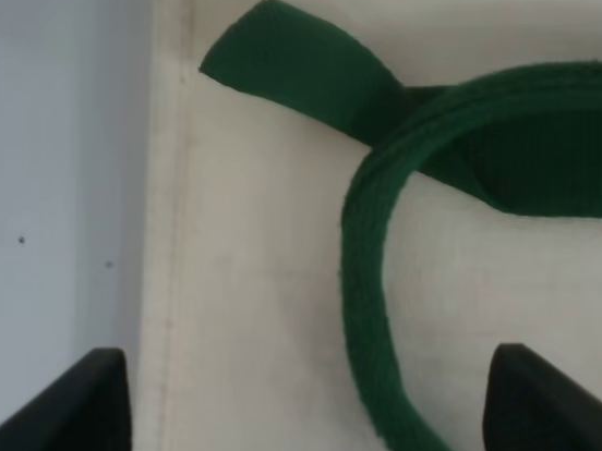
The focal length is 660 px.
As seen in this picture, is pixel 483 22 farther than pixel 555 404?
Yes

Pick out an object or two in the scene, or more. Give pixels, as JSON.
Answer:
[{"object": "green handle", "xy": [365, 296]}]

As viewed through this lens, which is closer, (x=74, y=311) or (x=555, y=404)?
(x=555, y=404)

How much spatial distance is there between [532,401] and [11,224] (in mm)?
201

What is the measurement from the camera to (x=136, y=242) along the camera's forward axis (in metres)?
0.244

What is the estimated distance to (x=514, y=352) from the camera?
0.116m

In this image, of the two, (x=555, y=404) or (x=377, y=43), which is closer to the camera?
(x=555, y=404)

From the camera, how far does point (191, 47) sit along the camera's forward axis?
219mm

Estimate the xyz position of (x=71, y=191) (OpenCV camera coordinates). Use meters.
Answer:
(-0.083, -0.012, 0.240)

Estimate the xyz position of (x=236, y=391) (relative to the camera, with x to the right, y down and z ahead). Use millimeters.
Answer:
(-24, 60, 240)

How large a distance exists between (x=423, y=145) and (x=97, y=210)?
4.75 inches

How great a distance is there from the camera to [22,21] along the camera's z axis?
22.8cm

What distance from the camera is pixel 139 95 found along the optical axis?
0.232 meters

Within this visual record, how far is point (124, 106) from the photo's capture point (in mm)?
234

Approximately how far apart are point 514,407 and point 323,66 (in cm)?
12.6

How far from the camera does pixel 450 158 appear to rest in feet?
0.659

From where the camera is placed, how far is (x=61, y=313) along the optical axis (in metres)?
0.250

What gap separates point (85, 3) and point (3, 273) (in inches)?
4.04
